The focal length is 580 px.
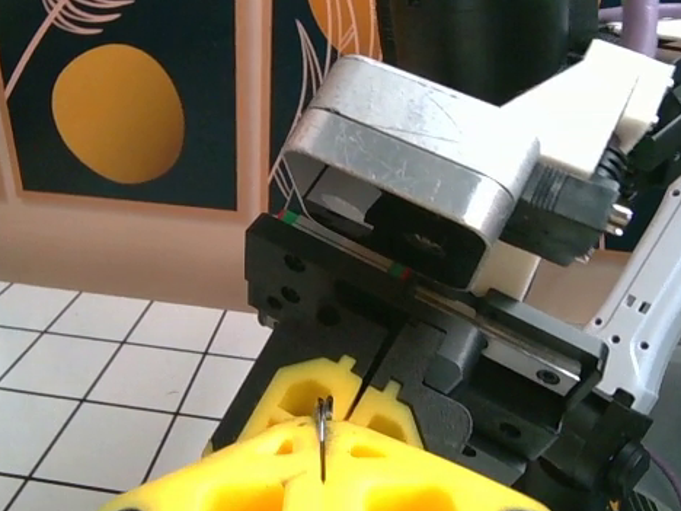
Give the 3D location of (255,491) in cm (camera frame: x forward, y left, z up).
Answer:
(7.2, 1.1, -2.9)

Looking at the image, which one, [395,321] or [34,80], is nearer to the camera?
[395,321]

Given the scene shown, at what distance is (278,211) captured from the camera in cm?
75.6

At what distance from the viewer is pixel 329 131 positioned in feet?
0.37

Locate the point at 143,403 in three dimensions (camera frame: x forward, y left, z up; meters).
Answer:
(0.585, 0.203, -0.153)

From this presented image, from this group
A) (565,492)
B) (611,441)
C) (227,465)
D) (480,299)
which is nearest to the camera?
(227,465)

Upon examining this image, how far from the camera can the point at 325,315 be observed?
15.8cm

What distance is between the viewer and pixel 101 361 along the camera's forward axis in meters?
0.64

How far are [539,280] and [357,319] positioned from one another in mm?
662

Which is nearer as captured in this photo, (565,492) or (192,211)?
(565,492)

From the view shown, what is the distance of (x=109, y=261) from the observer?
80.6 centimetres

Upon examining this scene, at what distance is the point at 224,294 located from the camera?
2.646ft

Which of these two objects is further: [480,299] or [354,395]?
[480,299]

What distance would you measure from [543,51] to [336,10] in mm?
514

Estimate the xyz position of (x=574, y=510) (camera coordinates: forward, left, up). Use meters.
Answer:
(0.446, -0.176, -0.192)

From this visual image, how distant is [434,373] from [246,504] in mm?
76

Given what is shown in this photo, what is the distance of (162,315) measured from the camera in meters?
0.72

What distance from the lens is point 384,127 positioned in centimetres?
10.9

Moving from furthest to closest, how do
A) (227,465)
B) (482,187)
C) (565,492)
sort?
1. (565,492)
2. (482,187)
3. (227,465)

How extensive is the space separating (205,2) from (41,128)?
285 mm

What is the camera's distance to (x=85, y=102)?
2.335 feet

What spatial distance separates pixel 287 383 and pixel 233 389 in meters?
0.50

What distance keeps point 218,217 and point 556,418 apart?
650 mm
